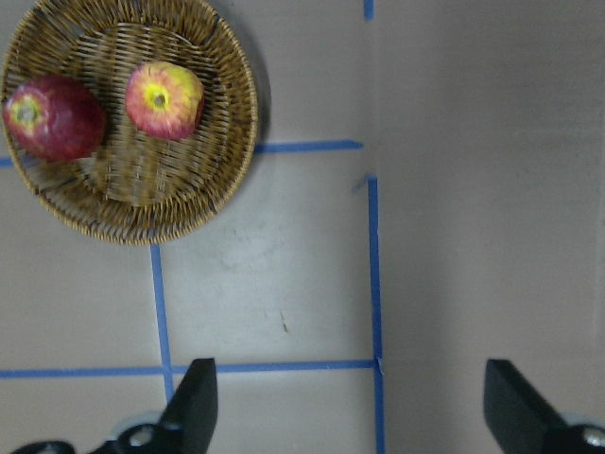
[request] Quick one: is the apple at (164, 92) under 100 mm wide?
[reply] yes
